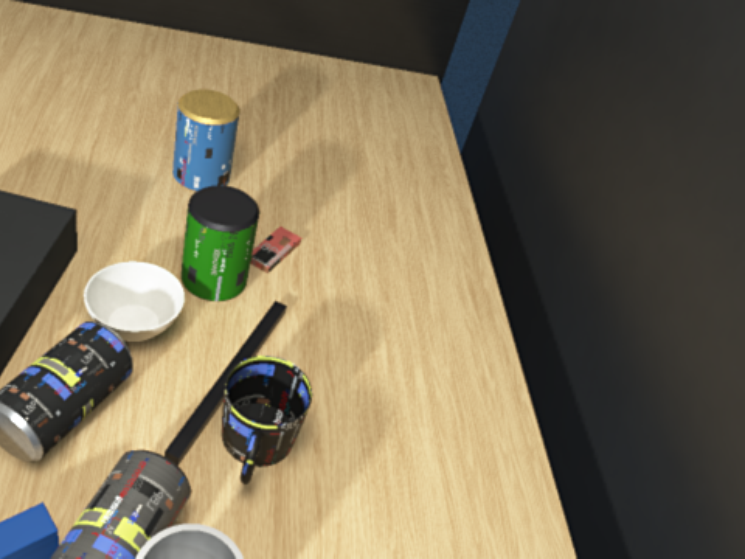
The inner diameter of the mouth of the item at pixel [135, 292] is 3.7 inches.
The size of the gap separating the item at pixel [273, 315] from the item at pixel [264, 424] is 0.4 inches.
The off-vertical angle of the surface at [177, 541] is 2°.
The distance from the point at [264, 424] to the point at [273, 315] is 7.6 inches.
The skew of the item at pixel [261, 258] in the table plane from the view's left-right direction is 62°.
